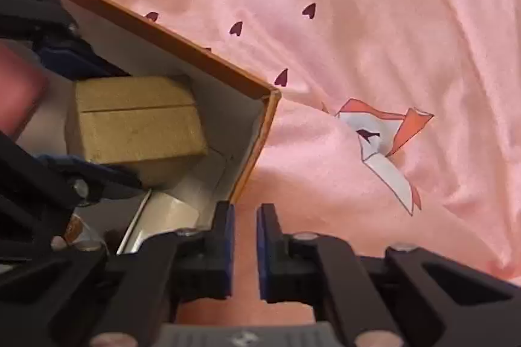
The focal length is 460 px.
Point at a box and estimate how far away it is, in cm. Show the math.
Position in the image: (138, 124)
Endpoints: (134, 77), (136, 174)
Span in the image = √((136 − 134)² + (174 − 77)²) = 97 px
Actual span ≈ 4.5 cm
Depth = focal length × actual span / span in the image = 460 × 4.5 / 97 = 21.3 cm
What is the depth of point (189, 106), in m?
0.214
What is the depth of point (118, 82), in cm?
20.3
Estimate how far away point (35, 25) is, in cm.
16.3
